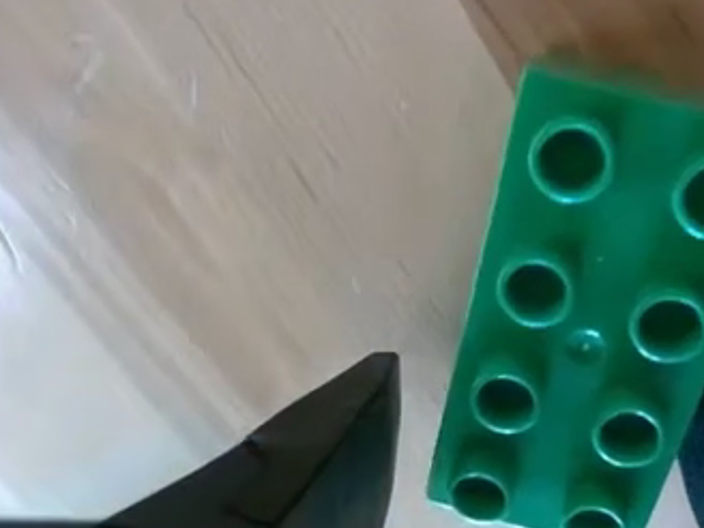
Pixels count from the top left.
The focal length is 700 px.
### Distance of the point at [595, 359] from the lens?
Approx. 81 mm.

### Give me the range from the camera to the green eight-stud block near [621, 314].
Approx. 78 mm.

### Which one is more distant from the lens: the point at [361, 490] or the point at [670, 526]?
The point at [670, 526].

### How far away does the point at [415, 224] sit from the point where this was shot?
Approx. 105 mm.

